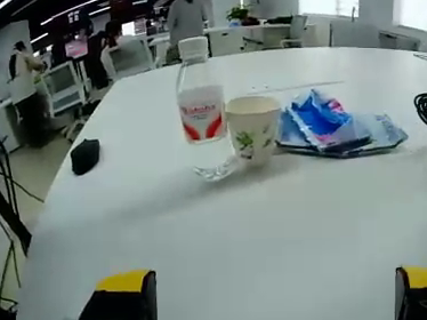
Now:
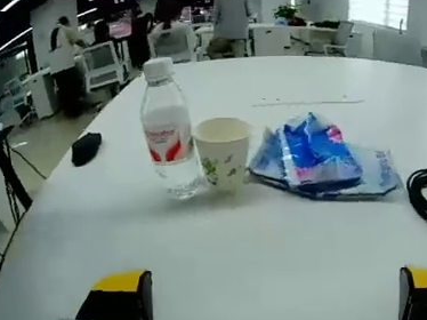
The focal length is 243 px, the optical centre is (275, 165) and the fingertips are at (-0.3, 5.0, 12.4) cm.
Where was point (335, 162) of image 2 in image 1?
[352, 124]
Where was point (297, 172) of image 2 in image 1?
[318, 138]
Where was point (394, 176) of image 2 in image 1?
[398, 131]
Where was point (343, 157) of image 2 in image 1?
[355, 120]
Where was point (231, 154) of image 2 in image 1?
[267, 125]
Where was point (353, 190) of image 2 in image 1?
[370, 146]
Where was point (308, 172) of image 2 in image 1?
[329, 136]
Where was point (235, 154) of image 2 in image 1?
[271, 125]
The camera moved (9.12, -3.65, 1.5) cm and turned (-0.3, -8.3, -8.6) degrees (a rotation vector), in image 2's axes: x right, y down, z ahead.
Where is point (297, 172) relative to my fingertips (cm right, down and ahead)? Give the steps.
Match in image 1: (318, 138)
Lens distortion: small
With the camera's turn undone = (318, 138) rotated by (0.3, 8.3, 8.6) degrees = (359, 145)
Shift in x = 359 − 297 = 62 px
Pixels from centre = 359 − 275 = 84 px
Depth = (focal length × move right − pixels from centre × move ahead) / shift = (243 × 9.12 − 84 × 1.5) / 62 = (2216.16 − 126) / 62 = 2090.16 / 62 = 33.7 cm
Right of the camera = (x − centre x) × depth / focal length = (297 − 275) × 33.7 / 243 = 3.1 cm
Down from the camera = (y − centre y) × depth / focal length = (172 − 165) × 33.7 / 243 = 1.0 cm
Offset = (right, down, depth) − fingertips = (3.1, 1.0, 33.7) − (-0.3, 5.0, 12.4) = (3.4, -4.0, 21.3) cm
Is that point where the fingertips would close? no
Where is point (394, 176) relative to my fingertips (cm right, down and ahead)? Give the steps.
Match in image 1: (398, 131)
Lens distortion: too large to triangulate
Estimated depth ≈ 31.3 cm
Right of the camera ≈ 16.7 cm
Down from the camera ≈ 1.6 cm
Offset = (right, down, depth) − fingertips = (16.7, 1.6, 31.3) − (-0.3, 5.0, 12.4) = (17.0, -3.4, 18.9) cm
Is that point where the fingertips would close? no
